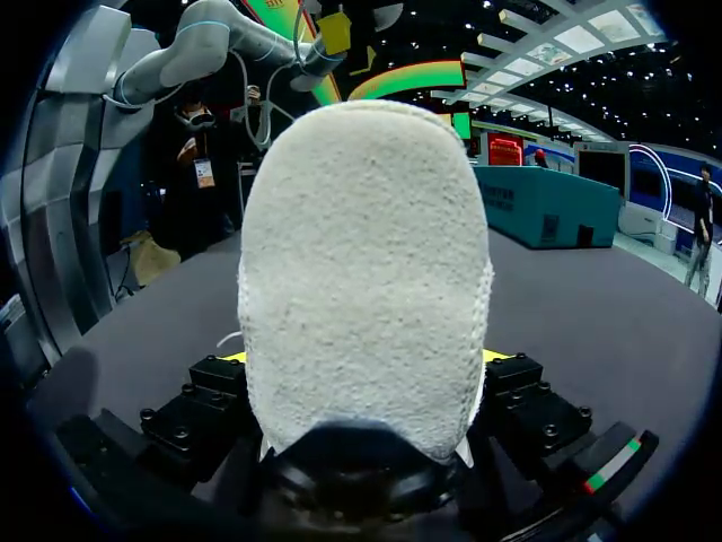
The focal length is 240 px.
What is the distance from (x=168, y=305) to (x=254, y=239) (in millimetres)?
252

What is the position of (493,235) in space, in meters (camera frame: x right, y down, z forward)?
(0.253, -0.048, 0.427)

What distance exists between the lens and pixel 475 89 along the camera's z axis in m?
5.64

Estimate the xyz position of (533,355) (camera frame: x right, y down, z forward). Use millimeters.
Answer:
(118, 67, 129)

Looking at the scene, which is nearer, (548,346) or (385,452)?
(385,452)

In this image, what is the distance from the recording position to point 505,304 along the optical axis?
0.20 metres

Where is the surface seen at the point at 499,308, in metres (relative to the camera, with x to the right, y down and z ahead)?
(0.122, 0.045, 0.192)

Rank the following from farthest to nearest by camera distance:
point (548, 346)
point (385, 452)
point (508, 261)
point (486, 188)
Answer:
point (486, 188)
point (508, 261)
point (548, 346)
point (385, 452)

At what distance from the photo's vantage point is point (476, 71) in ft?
16.10

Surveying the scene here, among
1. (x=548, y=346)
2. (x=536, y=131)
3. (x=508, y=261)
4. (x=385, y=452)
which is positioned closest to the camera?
(x=385, y=452)

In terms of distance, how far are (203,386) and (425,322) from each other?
0.251 feet

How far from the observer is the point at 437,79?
5388 millimetres

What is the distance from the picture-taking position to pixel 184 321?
17.7 cm

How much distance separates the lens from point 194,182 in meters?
0.92

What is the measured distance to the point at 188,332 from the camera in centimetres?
16.1

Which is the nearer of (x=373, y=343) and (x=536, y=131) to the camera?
(x=373, y=343)

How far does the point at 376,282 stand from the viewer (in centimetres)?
5.0

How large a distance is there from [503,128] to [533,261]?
8.21 meters

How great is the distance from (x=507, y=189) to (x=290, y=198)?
480mm

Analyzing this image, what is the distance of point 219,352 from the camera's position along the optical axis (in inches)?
5.65

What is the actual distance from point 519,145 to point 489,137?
111.2 cm

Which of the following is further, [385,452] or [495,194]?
[495,194]

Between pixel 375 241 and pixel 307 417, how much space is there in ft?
0.15
